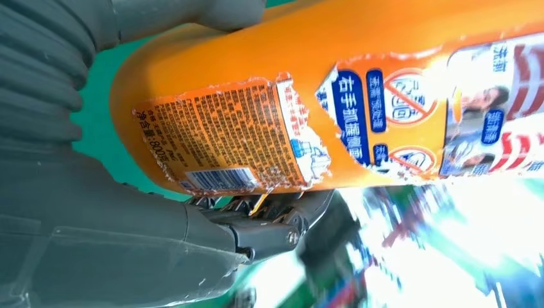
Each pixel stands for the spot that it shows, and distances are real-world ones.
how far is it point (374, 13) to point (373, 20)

Measured point to point, point (374, 13) and point (373, 20) are 0.002 metres apart.

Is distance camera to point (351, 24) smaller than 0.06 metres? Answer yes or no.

No.

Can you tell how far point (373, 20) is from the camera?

Point (373, 20) sits 0.090 metres from the camera.

